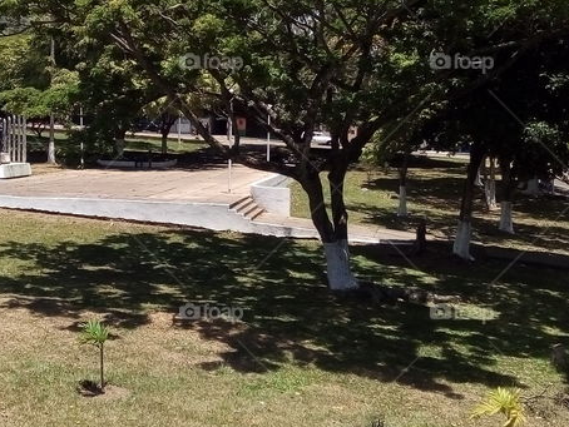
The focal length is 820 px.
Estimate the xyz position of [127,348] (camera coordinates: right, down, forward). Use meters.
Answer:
(-1.92, 1.65, 10.07)

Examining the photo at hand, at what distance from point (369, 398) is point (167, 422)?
7.76 feet

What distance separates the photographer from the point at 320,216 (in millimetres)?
13588

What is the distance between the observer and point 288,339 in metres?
11.1

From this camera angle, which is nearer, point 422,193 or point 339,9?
point 339,9

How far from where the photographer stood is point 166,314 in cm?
1189

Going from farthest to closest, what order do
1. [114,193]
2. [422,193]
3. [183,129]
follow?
[183,129], [422,193], [114,193]

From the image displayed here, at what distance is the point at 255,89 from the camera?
13.2 m

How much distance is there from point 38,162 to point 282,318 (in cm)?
2703

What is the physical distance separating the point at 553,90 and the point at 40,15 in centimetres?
906

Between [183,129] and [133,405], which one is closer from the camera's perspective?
[133,405]

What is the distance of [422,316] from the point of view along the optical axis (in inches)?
520

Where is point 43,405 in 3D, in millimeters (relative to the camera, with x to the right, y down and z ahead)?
(-2308, 1832, 7847)

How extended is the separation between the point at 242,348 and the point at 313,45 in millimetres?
5067

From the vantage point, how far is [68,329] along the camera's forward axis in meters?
10.6

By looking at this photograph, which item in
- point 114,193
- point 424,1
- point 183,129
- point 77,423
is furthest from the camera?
point 183,129

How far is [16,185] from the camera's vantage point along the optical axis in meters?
23.8

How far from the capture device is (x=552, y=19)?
1229cm

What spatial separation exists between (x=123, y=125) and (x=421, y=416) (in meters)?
10.5

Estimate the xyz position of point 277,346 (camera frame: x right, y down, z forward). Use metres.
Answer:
(-0.11, 1.69, 10.79)

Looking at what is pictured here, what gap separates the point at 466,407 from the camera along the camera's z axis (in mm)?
9090

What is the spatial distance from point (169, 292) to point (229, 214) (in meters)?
7.40
